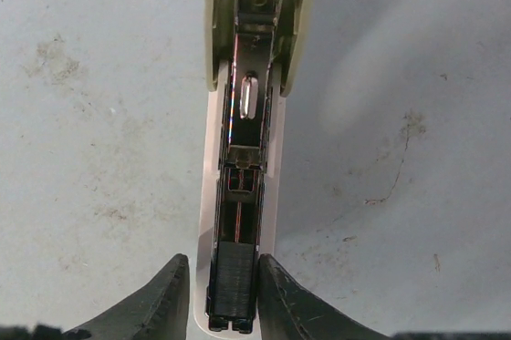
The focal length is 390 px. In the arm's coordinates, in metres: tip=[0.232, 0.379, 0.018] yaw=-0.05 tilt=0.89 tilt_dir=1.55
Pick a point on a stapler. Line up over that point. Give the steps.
Stapler: pixel (255, 25)
Going straight down, the gripper lands at: (221, 263)
Error right in the picture: about 0.013 m
Error up in the picture: about 0.078 m
Picture right, in the arm's axes = (cos(yaw), sin(yaw)) = (cos(-0.05), sin(-0.05)) = (0.999, -0.050)
Picture up, in the arm's axes = (-sin(yaw), cos(yaw)) = (0.050, 0.999)
Move = error right * picture right + error up * picture up = 0.013 * (0.999, -0.050) + 0.078 * (0.050, 0.999) = (0.017, 0.077) m
Goal = tip + move = (0.232, 0.379) + (0.017, 0.077) = (0.249, 0.456) m
Length of the move = sqrt(0.017^2 + 0.077^2) = 0.079 m
Lined up to begin with (within 0.02 m)? 0.079 >= 0.02, so no
